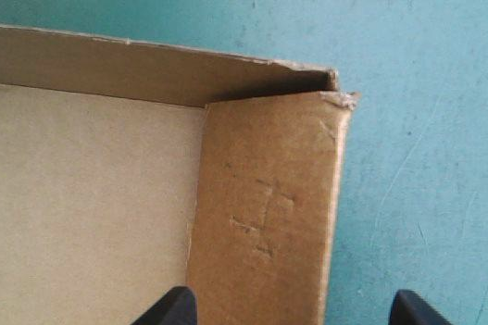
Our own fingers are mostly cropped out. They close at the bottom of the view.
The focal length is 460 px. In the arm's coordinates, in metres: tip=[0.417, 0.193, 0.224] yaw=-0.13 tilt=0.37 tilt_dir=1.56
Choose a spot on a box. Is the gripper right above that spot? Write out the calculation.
Box: at (156, 167)
Where the gripper would land: (294, 299)
Offset right in the image ≈ -0.077 m
Offset up in the image ≈ 0.049 m
Image right, in the arm's axes = (cos(yaw), sin(yaw)) = (cos(-0.13), sin(-0.13)) = (0.992, -0.130)
Image up, in the arm's axes = (-sin(yaw), cos(yaw)) = (0.130, 0.992)
Move = offset right × image right + offset up × image up = -0.077 × (0.992, -0.130) + 0.049 × (0.130, 0.992) = (-0.070, 0.059) m
Target = tip + move = (0.417, 0.193) + (-0.070, 0.059) = (0.347, 0.252) m
Distance to move = √((-0.070)² + 0.059²) = 0.092 m
Lined up (within 0.02 m)? 0.092 ≥ 0.02, so no
